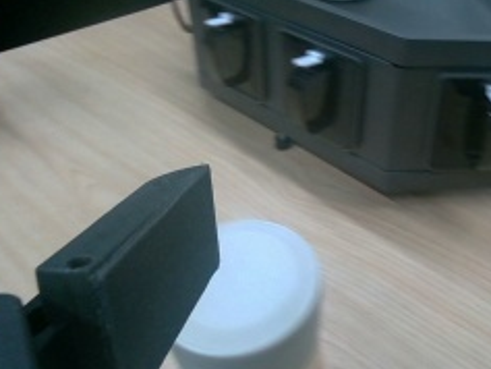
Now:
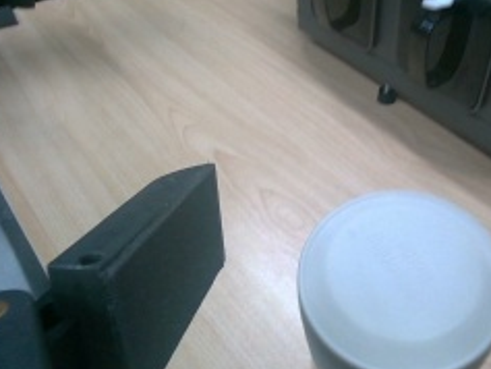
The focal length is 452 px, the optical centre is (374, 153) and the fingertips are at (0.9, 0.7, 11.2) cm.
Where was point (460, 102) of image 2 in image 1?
[339, 143]
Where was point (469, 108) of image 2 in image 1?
[346, 148]
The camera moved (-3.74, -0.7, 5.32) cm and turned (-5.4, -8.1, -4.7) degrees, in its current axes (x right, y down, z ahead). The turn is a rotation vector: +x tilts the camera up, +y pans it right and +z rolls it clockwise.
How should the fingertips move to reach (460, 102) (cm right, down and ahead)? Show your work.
Same point in image 1: (339, 143)
Lens distortion: small
With the camera's turn undone = (339, 143) rotated by (5.4, 8.1, 4.7) degrees = (406, 100)
Shift in x = 406 - 460 = -54 px
Pixels from centre = 406 - 374 = 32 px
Depth = (focal length * move right - pixels from centre * move ahead) / shift = (452 * (-3.74) - 32 * 5.32) / (-54) = (-1690.48 - 170.24) / (-54) = -1860.72 / (-54) = 34.5 cm
Right of the camera = (x - centre x) * depth / focal length = (460 - 374) * 34.5 / 452 = 6.6 cm
Down from the camera = (y - centre y) * depth / focal length = (102 - 153) * 34.5 / 452 = -3.9 cm
Offset = (right, down, depth) - fingertips = (6.6, -3.9, 34.5) - (0.9, 0.7, 11.2) = (5.7, -4.6, 23.3) cm
If I closed now, would that point be between the fingertips? no
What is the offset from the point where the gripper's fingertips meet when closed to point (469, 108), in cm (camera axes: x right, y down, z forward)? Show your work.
Same point in image 1: (346, 148)
Lens distortion: small
With the camera's turn undone = (346, 148) rotated by (5.4, 8.1, 4.7) degrees = (412, 106)
Shift in x = 412 - 469 = -57 px
Pixels from centre = 412 - 374 = 38 px
Depth = (focal length * move right - pixels from centre * move ahead) / shift = (452 * (-3.74) - 38 * 5.32) / (-57) = (-1690.48 - 202.16) / (-57) = -1892.64 / (-57) = 33.2 cm
Right of the camera = (x - centre x) * depth / focal length = (469 - 374) * 33.2 / 452 = 7.0 cm
Down from the camera = (y - centre y) * depth / focal length = (108 - 153) * 33.2 / 452 = -3.3 cm
Offset = (right, down, depth) - fingertips = (7.0, -3.3, 33.2) - (0.9, 0.7, 11.2) = (6.1, -4.0, 22.0) cm
If I closed now, would that point be between the fingertips? no
